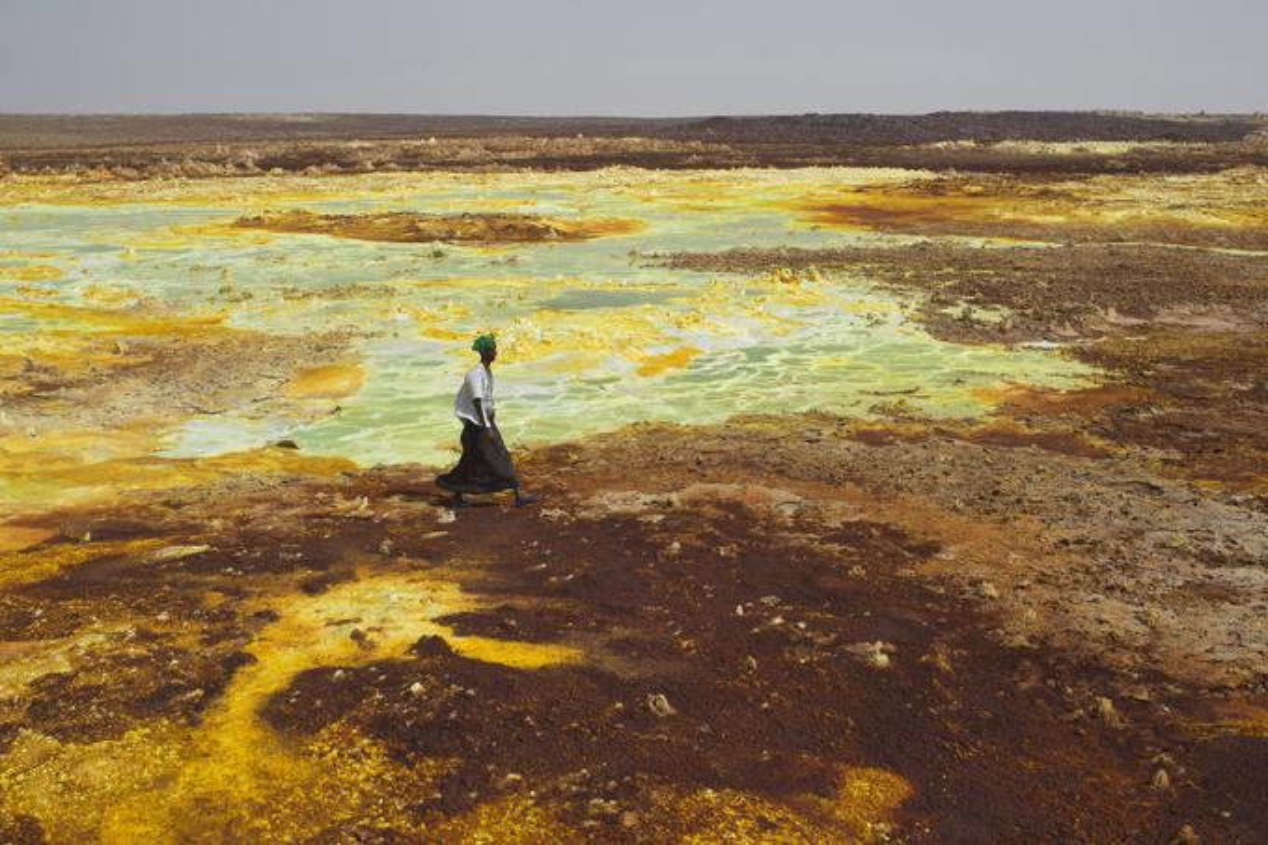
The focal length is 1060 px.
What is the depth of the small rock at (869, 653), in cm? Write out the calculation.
Edges: (843, 648), (893, 655)
Real size: about 29.9 cm
Size in pixels = sqrt((893 - 843)^2 + (655 - 648)^2) = 50 px
Depth = focal length * real size / size in pixels = 1060 * 29.9 / 50 = 633.9 cm
